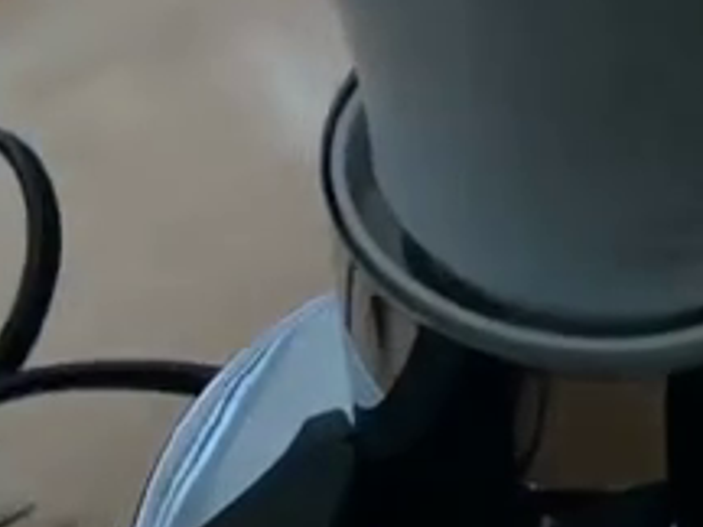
Which is farther from the spot the photo was taken from, the spot at pixel (86, 21) or the spot at pixel (672, 274)?

the spot at pixel (86, 21)

Tell me the distance from the camera to the spot at pixel (105, 252). [mm]

252 millimeters

Check if the spot at pixel (109, 447) is closer to camera than the spot at pixel (489, 190). True or false?

false

